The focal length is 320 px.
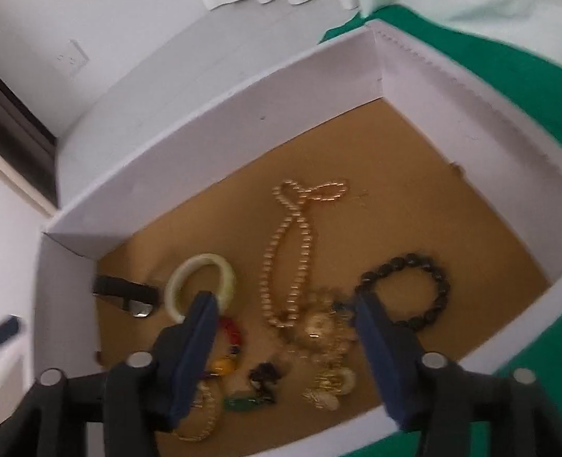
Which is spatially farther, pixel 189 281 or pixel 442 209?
pixel 189 281

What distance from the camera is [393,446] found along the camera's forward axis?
186 mm

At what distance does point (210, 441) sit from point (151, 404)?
0.706ft

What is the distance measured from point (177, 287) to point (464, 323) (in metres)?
0.27

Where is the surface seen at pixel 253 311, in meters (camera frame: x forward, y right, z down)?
(0.281, -0.025, 0.075)

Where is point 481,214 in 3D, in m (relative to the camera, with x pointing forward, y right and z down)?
(0.246, 0.179, -0.010)

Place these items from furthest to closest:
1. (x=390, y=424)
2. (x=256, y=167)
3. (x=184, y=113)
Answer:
(x=184, y=113) → (x=256, y=167) → (x=390, y=424)

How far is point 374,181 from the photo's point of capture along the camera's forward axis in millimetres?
302

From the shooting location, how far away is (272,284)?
28.8cm

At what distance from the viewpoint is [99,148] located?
0.59 meters

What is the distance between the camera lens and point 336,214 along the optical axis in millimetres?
300

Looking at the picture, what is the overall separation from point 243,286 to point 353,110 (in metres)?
0.23

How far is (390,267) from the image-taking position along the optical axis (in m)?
0.25

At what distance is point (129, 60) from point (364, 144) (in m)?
0.80

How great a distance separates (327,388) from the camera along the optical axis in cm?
21.7

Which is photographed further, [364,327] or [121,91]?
[121,91]

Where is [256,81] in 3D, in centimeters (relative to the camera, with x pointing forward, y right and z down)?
(29.1, -2.4, -14.4)

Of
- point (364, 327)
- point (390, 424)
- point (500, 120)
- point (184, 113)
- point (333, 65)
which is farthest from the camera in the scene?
point (184, 113)

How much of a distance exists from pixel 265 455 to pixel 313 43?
1.898 feet

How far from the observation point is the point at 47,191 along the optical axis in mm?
671

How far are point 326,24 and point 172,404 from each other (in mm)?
636

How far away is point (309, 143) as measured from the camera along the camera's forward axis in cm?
35.5

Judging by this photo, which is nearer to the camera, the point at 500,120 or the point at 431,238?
the point at 500,120
